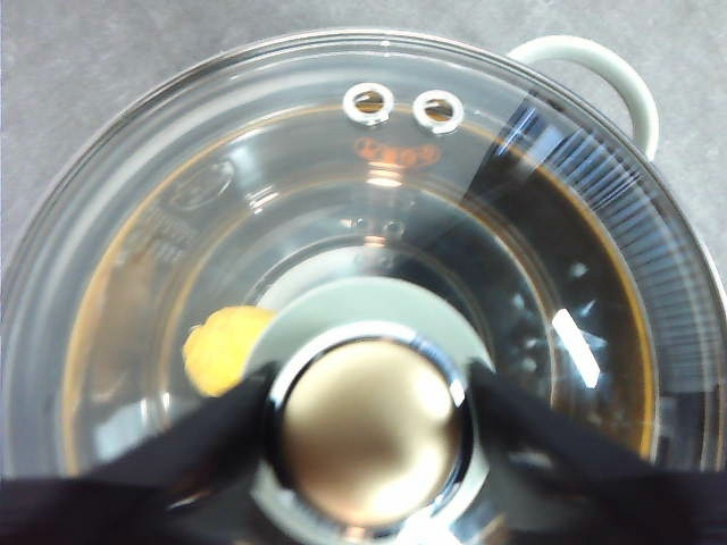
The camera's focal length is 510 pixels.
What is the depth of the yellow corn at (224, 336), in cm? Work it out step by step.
Real span ≈ 3.8 cm
Edges: (197, 388), (242, 305)
Span in the image = √((242 − 197)² + (388 − 305)²) = 94 px
Distance = focal length × real span ÷ span in the image = 510 × 3.8 ÷ 94 = 20.6 cm
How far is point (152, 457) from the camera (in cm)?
8.5
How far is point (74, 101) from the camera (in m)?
0.320
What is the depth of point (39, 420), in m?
0.175
